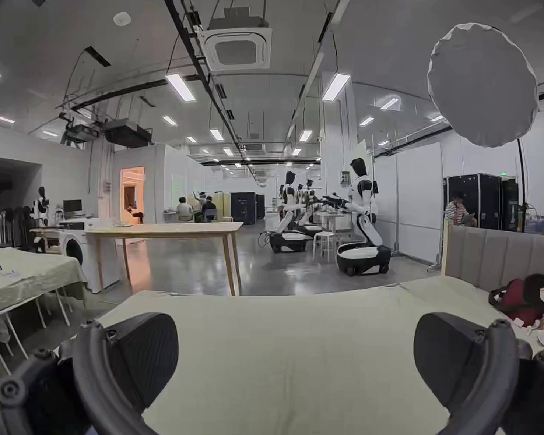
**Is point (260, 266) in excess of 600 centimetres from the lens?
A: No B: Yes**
A: No

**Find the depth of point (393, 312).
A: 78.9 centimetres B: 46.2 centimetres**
A: 78.9 centimetres

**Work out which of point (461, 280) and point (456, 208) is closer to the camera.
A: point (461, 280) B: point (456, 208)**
A: point (461, 280)

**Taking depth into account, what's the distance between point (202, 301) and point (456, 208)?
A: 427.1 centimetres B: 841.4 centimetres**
A: 427.1 centimetres

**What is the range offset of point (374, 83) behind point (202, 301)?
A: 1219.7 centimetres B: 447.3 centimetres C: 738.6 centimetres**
B: 447.3 centimetres

